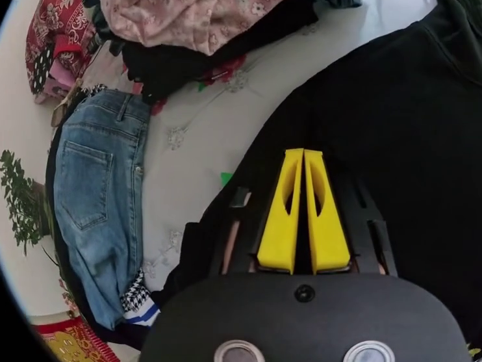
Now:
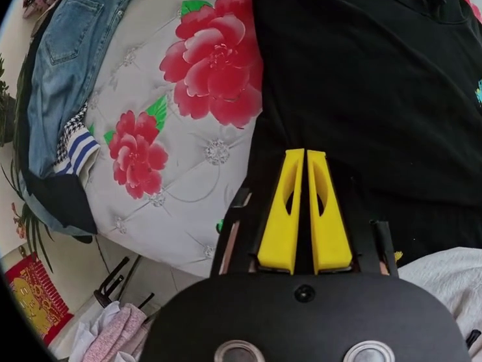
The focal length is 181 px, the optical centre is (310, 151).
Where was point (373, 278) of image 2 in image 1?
on the gripper
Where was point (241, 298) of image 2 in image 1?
on the gripper
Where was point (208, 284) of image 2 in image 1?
on the gripper
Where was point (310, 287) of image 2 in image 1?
on the gripper
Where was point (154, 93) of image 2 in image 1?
hidden
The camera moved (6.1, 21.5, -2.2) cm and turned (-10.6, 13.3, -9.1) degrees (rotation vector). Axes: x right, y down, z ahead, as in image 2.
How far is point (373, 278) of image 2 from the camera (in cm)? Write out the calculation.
Match in image 1: it moves with the camera, so can't triangulate
Depth by eye ≈ 4.9 cm
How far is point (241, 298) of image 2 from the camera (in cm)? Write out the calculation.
Match in image 1: it moves with the camera, so can't triangulate
Depth by eye ≈ 4.3 cm
